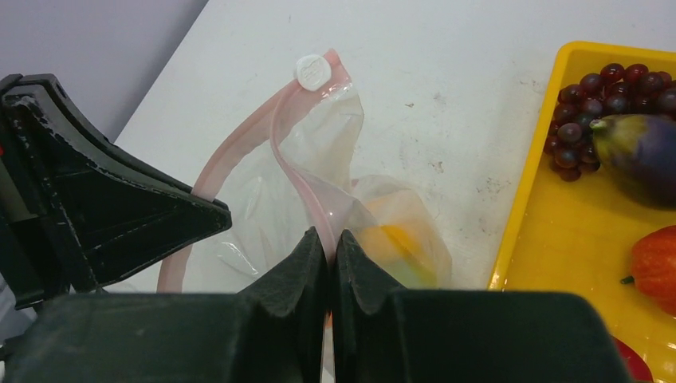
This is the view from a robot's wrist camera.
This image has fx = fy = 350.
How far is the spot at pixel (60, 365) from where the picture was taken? 3.0 centimetres
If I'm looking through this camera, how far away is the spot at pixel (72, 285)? 16.6 centimetres
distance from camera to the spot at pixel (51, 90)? 15.8 centimetres
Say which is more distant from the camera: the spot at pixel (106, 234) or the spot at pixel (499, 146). the spot at pixel (499, 146)
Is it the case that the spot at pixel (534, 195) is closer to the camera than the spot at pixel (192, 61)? yes
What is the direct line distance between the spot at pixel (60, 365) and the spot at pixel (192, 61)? 66.1 centimetres
